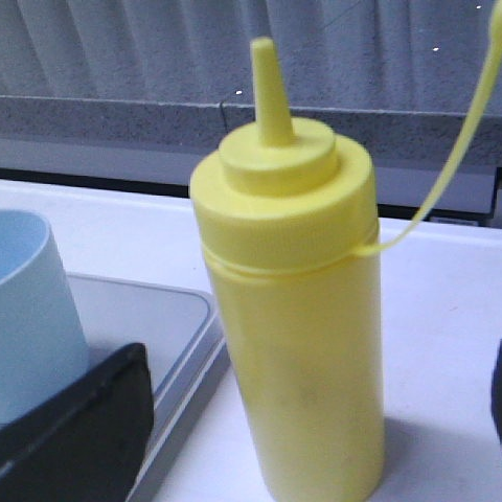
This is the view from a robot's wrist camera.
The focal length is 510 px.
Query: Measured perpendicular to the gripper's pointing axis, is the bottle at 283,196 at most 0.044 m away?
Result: yes
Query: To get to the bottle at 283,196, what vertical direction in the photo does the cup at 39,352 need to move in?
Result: up
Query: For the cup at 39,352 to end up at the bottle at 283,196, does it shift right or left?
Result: right
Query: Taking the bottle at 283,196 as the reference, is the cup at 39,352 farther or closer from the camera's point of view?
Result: farther
